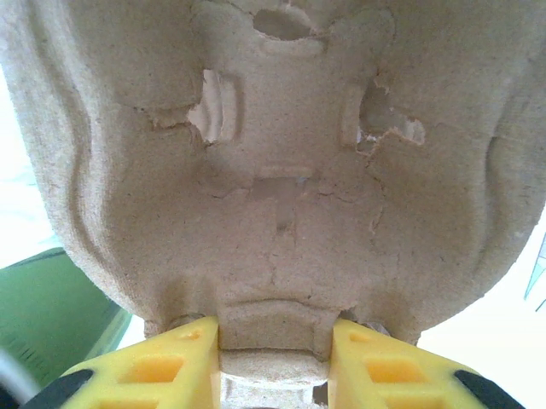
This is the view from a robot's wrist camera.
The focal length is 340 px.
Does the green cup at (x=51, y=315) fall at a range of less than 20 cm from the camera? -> yep
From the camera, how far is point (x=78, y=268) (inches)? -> 6.4 in
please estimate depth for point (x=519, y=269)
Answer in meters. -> 0.191 m
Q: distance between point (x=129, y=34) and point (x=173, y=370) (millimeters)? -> 70 mm
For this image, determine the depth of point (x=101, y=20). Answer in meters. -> 0.062 m
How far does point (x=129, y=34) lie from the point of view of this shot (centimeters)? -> 6.6 cm
